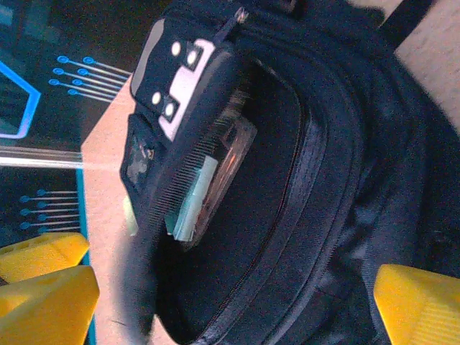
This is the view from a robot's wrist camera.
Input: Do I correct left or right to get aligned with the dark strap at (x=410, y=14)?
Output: Right
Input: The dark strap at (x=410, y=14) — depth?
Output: 21.5 cm
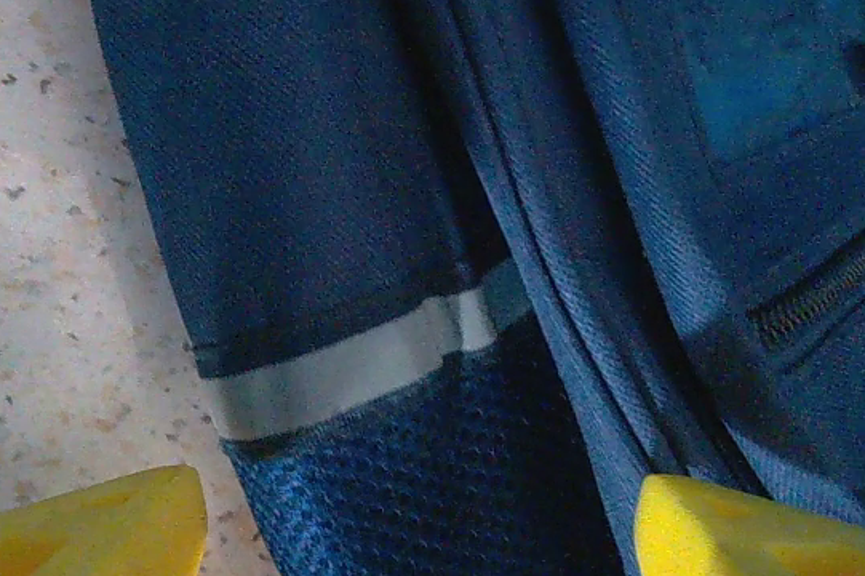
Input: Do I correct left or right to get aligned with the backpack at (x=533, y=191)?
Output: Right
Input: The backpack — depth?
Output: 9.6 cm
